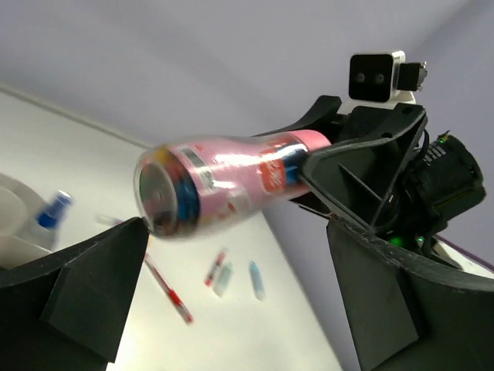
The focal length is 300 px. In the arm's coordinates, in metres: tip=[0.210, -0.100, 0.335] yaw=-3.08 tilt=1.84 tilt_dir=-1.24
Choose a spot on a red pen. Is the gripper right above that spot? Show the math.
Red pen: at (175, 301)
Where the gripper would land: (237, 222)
Offset right in the image ≈ 0.147 m, ignoring height (the point only appears left of the landing spot because of the viewpoint)
Offset up in the image ≈ 0.239 m, ignoring height (the point only appears below the landing spot because of the viewpoint)
Image right, in the arm's axes = (cos(yaw), sin(yaw)) = (cos(-3.08), sin(-3.08)) = (-0.998, -0.062)
Image up, in the arm's axes = (-sin(yaw), cos(yaw)) = (0.062, -0.998)
Move = offset right × image right + offset up × image up = 0.147 × (-0.998, -0.062) + 0.239 × (0.062, -0.998) = (-0.132, -0.248) m
Target = tip + move = (0.210, -0.100) + (-0.132, -0.248) = (0.078, -0.348) m
Length of the move = √((-0.132)² + (-0.248)²) = 0.281 m
Lined up (within 0.02 m)? 0.281 ≥ 0.02, so no
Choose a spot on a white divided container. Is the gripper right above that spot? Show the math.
White divided container: at (21, 202)
Where the gripper would land: (237, 222)
Offset right in the image ≈ -0.112 m
Offset up in the image ≈ 0.143 m
Image right, in the arm's axes = (cos(yaw), sin(yaw)) = (cos(-3.08), sin(-3.08)) = (-0.998, -0.062)
Image up, in the arm's axes = (-sin(yaw), cos(yaw)) = (0.062, -0.998)
Move = offset right × image right + offset up × image up = -0.112 × (-0.998, -0.062) + 0.143 × (0.062, -0.998) = (0.121, -0.136) m
Target = tip + move = (0.210, -0.100) + (0.121, -0.136) = (0.331, -0.236) m
Length of the move = √(0.121² + (-0.136)²) = 0.182 m
Lined up (within 0.02 m)? 0.182 ≥ 0.02, so no
